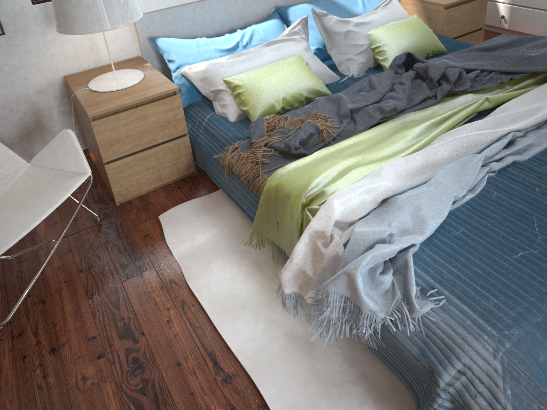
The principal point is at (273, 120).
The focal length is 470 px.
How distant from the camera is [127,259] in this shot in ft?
6.44

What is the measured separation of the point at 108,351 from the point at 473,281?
1.20 m

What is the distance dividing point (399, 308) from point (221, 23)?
6.78ft

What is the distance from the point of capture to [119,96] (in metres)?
2.20

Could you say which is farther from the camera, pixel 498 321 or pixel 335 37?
pixel 335 37

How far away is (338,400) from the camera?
52.2 inches

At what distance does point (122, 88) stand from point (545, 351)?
76.5 inches

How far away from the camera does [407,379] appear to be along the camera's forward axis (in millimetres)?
1312

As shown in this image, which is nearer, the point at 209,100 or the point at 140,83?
the point at 140,83

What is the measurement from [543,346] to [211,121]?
1.67 m

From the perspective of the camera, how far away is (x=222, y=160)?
2163 millimetres

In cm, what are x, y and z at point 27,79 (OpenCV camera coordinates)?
(-130, -21, 246)

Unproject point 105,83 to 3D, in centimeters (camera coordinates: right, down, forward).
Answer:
(-84, -19, 234)

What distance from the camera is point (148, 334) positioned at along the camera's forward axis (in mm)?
1624

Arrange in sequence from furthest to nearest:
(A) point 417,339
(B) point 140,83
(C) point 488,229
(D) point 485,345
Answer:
(B) point 140,83 > (C) point 488,229 > (A) point 417,339 > (D) point 485,345

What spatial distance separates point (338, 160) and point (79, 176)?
3.55 ft

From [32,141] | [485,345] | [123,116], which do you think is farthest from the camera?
[32,141]

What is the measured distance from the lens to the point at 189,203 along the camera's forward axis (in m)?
2.23

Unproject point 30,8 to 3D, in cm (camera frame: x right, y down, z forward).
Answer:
(-122, -56, 235)

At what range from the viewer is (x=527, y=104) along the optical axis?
210cm

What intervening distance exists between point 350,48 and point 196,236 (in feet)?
4.60

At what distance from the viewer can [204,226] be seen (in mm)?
2066

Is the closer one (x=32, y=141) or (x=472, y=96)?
(x=472, y=96)
